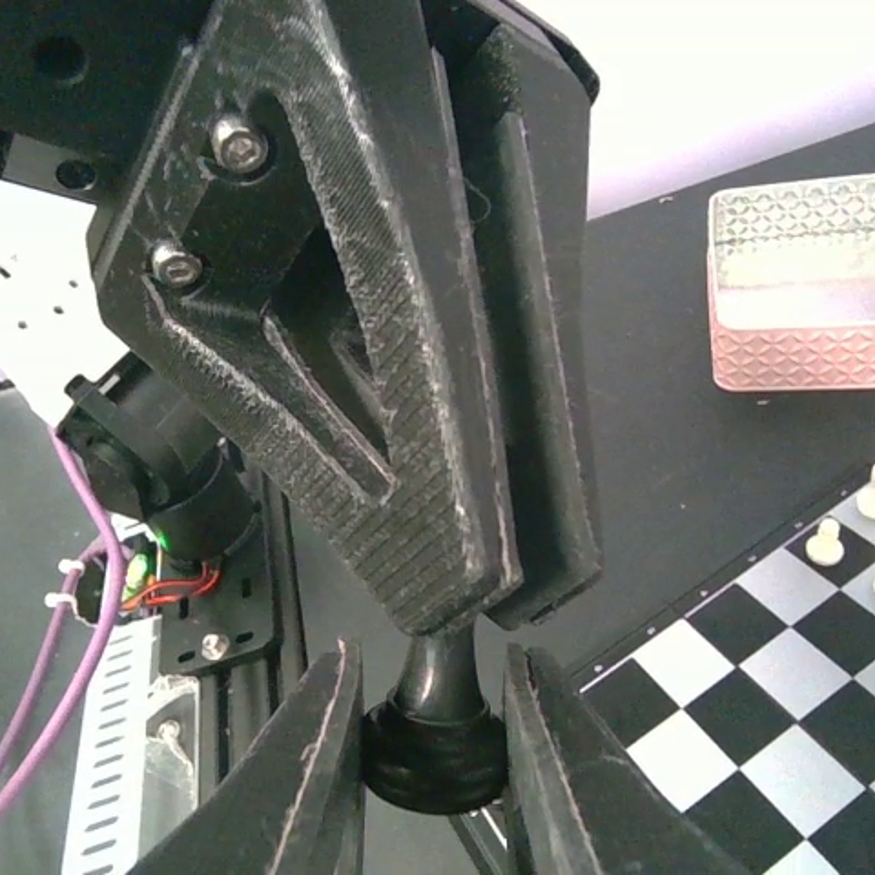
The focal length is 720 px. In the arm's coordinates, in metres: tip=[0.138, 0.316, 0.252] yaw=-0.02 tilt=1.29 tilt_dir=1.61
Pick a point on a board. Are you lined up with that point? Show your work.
Board: pixel (797, 711)
Where the gripper would land if it went straight down: (432, 687)
Offset right in the picture ~ 0.107 m
Offset up in the picture ~ 0.094 m (as if seen from straight overhead; perspective puts the point's pixel below the landing spot)
Picture right, in the arm's axes = (cos(yaw), sin(yaw)) = (cos(-0.02), sin(-0.02)) = (1.000, -0.020)
Picture up, in the arm's axes = (-sin(yaw), cos(yaw)) = (0.020, 1.000)
Move = offset right * picture right + offset up * picture up = 0.107 * (1.000, -0.020) + 0.094 * (0.020, 1.000) = (0.109, 0.092) m
Target = tip + move = (0.138, 0.316) + (0.109, 0.092) = (0.247, 0.408) m
Length of the move = sqrt(0.109**2 + 0.092**2) = 0.143 m
Lined up (within 0.02 m)? 0.143 >= 0.02, so no
